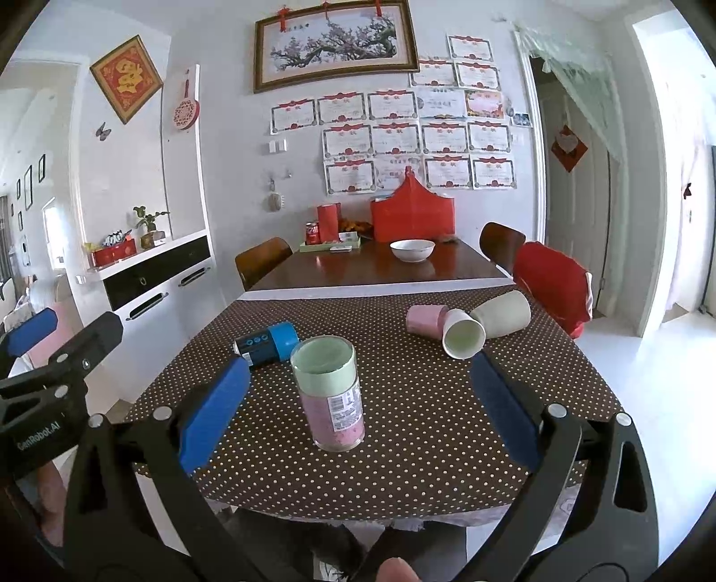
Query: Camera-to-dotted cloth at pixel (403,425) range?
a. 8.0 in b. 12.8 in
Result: b. 12.8 in
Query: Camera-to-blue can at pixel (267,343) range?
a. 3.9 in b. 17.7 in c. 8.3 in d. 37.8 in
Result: b. 17.7 in
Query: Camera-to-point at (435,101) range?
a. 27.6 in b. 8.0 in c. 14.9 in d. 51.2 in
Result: d. 51.2 in
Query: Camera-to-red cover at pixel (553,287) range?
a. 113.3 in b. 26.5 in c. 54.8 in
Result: b. 26.5 in
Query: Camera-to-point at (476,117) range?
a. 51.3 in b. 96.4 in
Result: a. 51.3 in
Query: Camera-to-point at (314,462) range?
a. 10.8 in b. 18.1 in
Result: a. 10.8 in
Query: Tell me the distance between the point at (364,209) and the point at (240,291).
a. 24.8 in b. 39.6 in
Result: b. 39.6 in
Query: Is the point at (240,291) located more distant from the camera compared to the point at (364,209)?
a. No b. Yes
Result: b. Yes
